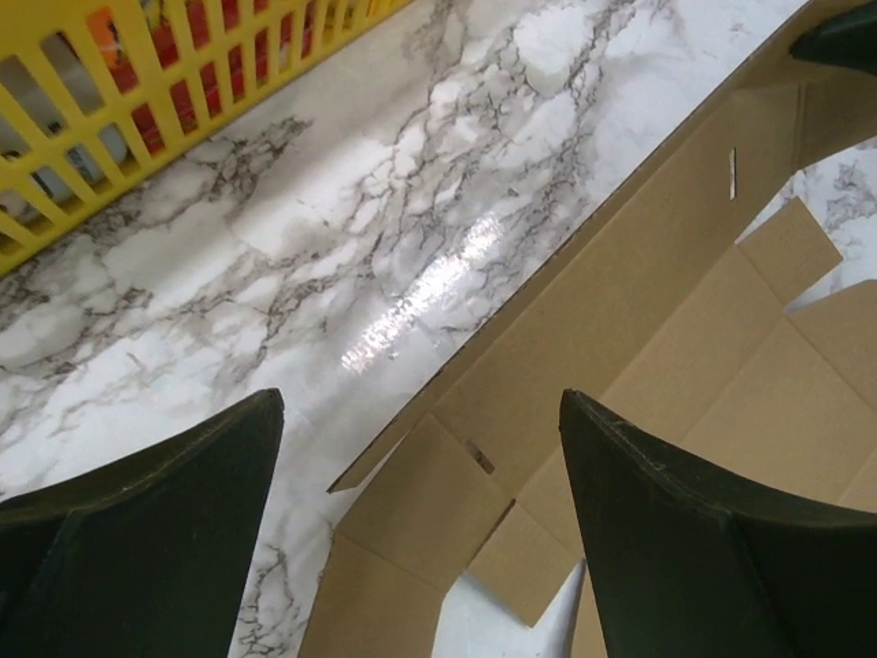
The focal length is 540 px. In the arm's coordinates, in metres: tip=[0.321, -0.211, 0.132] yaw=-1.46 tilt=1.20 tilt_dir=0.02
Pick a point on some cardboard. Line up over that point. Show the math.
Cardboard: at (655, 315)
Where the gripper would land: (397, 424)
Error right in the picture ≈ 0.135 m
Error up in the picture ≈ 0.064 m
Picture right, in the arm's axes = (cos(yaw), sin(yaw)) = (cos(-1.46), sin(-1.46)) = (0.111, -0.994)
Picture up, in the arm's axes = (-sin(yaw), cos(yaw)) = (0.994, 0.111)
Move = error right × picture right + error up × picture up = 0.135 × (0.111, -0.994) + 0.064 × (0.994, 0.111) = (0.079, -0.127) m
Target = tip + move = (0.321, -0.211) + (0.079, -0.127) = (0.400, -0.338) m
Distance to move = √(0.079² + (-0.127)²) = 0.150 m
Lined up already (within 0.02 m)? 0.150 ≥ 0.02, so no
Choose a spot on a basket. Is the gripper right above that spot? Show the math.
Basket: at (114, 85)
Where the gripper would land: (397, 424)
Error right in the picture ≈ -0.105 m
Error up in the picture ≈ 0.113 m
Picture right, in the arm's axes = (cos(yaw), sin(yaw)) = (cos(-1.46), sin(-1.46)) = (0.111, -0.994)
Picture up, in the arm's axes = (-sin(yaw), cos(yaw)) = (0.994, 0.111)
Move = error right × picture right + error up × picture up = -0.105 × (0.111, -0.994) + 0.113 × (0.994, 0.111) = (0.101, 0.117) m
Target = tip + move = (0.321, -0.211) + (0.101, 0.117) = (0.422, -0.094) m
Distance to move = √(0.101² + 0.117²) = 0.155 m
Lined up (within 0.02 m)? 0.155 ≥ 0.02, so no
